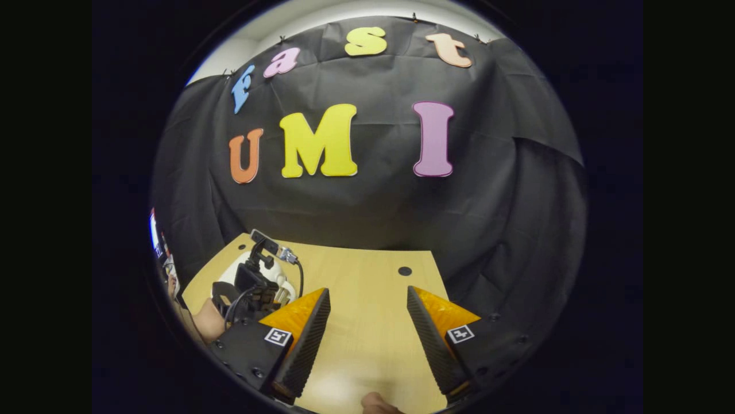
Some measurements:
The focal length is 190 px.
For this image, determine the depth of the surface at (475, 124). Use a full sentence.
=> Seen from the camera, the surface at (475, 124) lies at a depth of 0.539 m.
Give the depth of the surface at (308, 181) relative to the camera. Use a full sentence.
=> The camera sees the surface at (308, 181) at a depth of 0.731 m.
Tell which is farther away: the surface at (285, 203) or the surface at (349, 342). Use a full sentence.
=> Of the surface at (285, 203) and the surface at (349, 342), the more remote from the camera is the surface at (285, 203).
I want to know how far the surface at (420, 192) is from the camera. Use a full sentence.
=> The estimated depth of the surface at (420, 192) from the camera is 0.686 m.
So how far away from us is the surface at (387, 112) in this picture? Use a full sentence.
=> Measured from the camera, the surface at (387, 112) is 0.559 m away.
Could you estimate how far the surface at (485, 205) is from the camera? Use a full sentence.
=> From the look of it, the surface at (485, 205) is 0.687 m from the camera.
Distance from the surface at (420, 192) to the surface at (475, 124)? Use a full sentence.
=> The surface at (475, 124) and the surface at (420, 192) sit about 0.398 m from each other.
